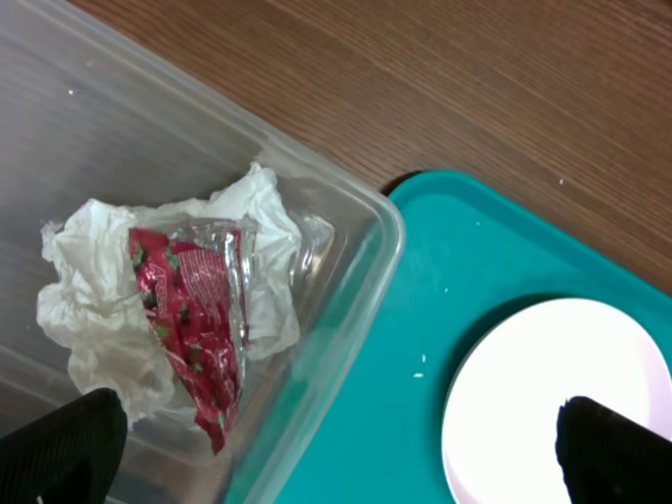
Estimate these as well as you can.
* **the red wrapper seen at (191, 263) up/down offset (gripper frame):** down: 3.7 cm
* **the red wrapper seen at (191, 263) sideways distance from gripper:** left: 7.9 cm
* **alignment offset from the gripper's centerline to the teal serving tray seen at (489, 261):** right: 10.6 cm; down: 7.7 cm
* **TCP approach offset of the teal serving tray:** 22.3 cm
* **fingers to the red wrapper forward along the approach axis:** 14.0 cm
